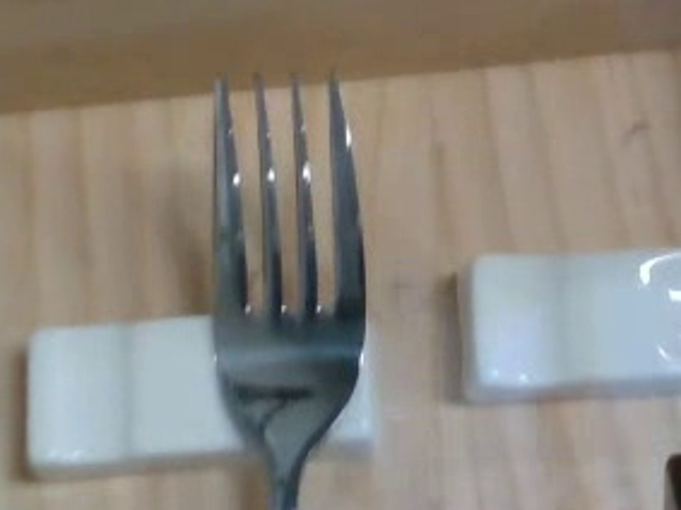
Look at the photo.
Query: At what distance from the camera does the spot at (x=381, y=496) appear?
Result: 0.327 m
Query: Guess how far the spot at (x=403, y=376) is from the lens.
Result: 0.335 m
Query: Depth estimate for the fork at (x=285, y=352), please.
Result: 0.314 m
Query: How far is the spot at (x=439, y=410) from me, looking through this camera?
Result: 0.332 m
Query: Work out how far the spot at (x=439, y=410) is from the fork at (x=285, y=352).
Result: 0.041 m
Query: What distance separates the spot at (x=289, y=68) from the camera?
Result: 0.347 m
